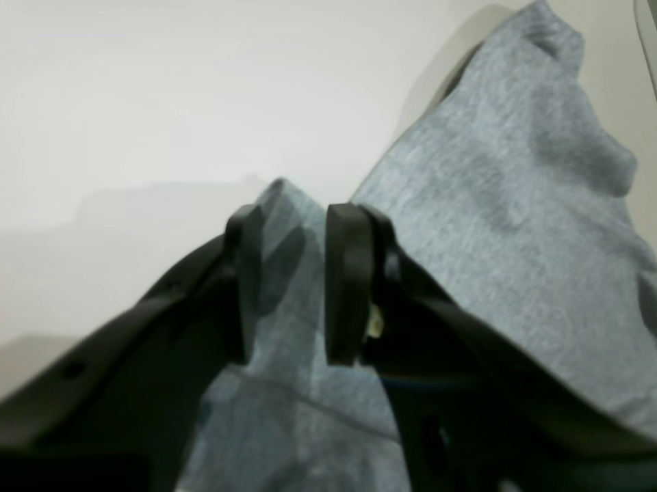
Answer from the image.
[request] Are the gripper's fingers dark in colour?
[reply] Yes, they're black.
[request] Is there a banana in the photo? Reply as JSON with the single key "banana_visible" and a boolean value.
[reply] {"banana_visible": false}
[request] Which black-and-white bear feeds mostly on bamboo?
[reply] The giant panda
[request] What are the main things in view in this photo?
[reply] Grey fabric, a black two-fingered gripper, a pale surface
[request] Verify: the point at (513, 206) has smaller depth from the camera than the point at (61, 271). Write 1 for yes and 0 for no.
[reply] 0
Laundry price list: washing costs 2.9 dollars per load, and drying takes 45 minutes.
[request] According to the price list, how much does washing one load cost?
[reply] Washing one load costs 2.9 dollars.
